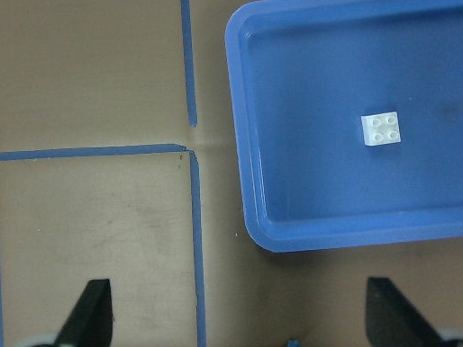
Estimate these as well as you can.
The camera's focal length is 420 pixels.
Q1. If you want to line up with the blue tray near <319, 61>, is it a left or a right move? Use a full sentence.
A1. Relative to my fingers, the blue tray near <319, 61> is on my right.

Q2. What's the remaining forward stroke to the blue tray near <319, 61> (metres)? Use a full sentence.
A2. The axial distance from the jaws to the blue tray near <319, 61> is 0.321 metres.

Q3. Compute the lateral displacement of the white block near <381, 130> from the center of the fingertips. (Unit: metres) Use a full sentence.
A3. To be in line with the white block near <381, 130>, the fingertips should slide 0.169 metres right.

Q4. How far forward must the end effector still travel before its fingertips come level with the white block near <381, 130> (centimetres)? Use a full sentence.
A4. The forward distance from the fingertips along the approach axis to the white block near <381, 130> is 29.0 centimetres.

